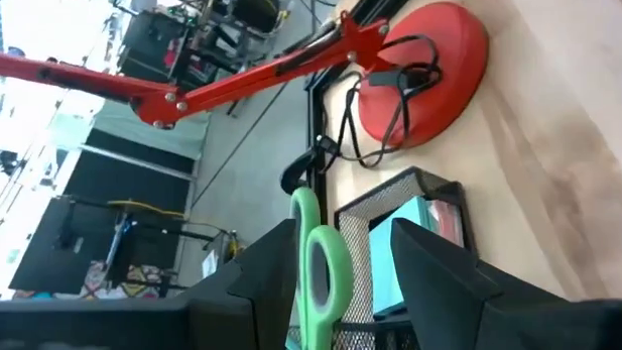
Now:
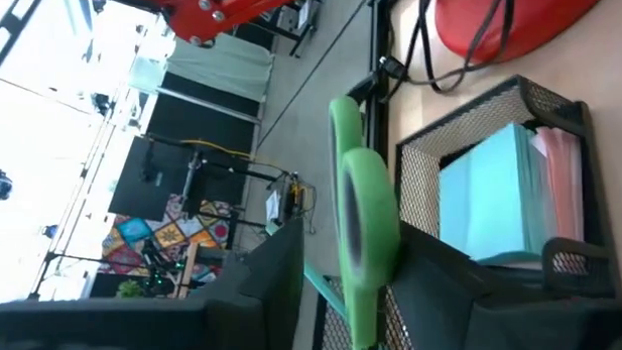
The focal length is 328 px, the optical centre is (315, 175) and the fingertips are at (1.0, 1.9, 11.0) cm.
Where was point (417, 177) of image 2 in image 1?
[352, 237]
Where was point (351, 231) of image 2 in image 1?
[314, 284]
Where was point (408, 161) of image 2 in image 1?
[345, 225]
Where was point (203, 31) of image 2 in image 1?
[166, 117]
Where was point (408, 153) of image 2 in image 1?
[344, 218]
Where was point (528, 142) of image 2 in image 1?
[427, 210]
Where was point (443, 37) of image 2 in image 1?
[364, 126]
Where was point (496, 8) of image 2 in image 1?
[399, 114]
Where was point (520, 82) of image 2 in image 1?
[416, 172]
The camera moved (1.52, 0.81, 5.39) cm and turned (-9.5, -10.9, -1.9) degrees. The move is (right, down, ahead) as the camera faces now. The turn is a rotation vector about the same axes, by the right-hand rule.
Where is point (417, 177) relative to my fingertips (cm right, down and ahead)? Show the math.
Same point in image 1: (352, 237)
Lens distortion: small
With the camera's turn undone = (352, 237) rotated by (9.5, 10.9, 1.9) degrees = (415, 185)
Parallax in y = 185 - 177 = 8 px, too small to triangulate
Depth by eye ≈ 24.6 cm
Right of the camera = (x - centre x) · depth / focal length = (417 - 315) · 24.6 / 328 = 7.7 cm
Down from the camera = (y - centre y) · depth / focal length = (177 - 175) · 24.6 / 328 = 0.2 cm
Offset = (right, down, depth) - fingertips = (7.7, 0.2, 24.6) - (1.0, 1.9, 11.0) = (6.7, -1.7, 13.6) cm
Between the fingers? no
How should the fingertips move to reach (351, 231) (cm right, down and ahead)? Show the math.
Same point in image 1: (314, 284)
Lens distortion: small
With the camera's turn undone = (314, 284) rotated by (9.5, 10.9, 1.9) degrees = (373, 228)
Parallax in x = 373 - 351 = 22 px
Pixels from centre = 373 - 315 = 58 px
Depth = (focal length · move right - pixels from centre · move ahead) / parallax = (328 · 1.52 - 58 · 5.39) / 22 = (498.56 - 312.62) / 22 = 185.94 / 22 = 8.5 cm
Right of the camera = (x - centre x) · depth / focal length = (351 - 315) · 8.5 / 328 = 0.9 cm
Down from the camera = (y - centre y) · depth / focal length = (231 - 175) · 8.5 / 328 = 1.5 cm
Offset = (right, down, depth) - fingertips = (0.9, 1.5, 8.5) - (1.0, 1.9, 11.0) = (-0.1, -0.4, -2.5) cm
Between the fingers? maybe
